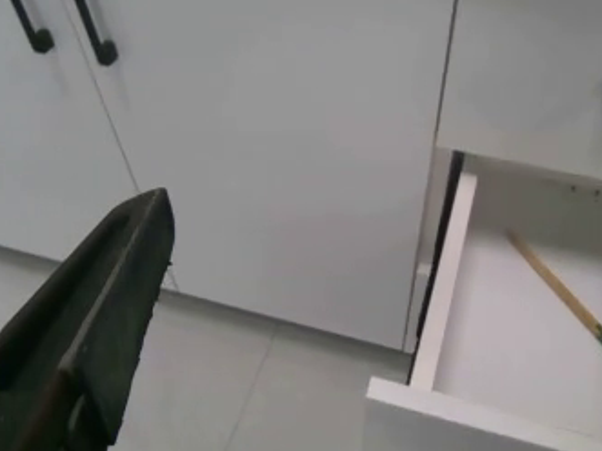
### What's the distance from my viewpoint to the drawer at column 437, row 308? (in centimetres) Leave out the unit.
52.0

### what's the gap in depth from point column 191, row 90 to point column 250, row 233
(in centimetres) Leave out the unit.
17.2

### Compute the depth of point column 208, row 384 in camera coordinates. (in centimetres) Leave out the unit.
106.0

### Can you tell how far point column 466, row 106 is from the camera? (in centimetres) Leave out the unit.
55.6

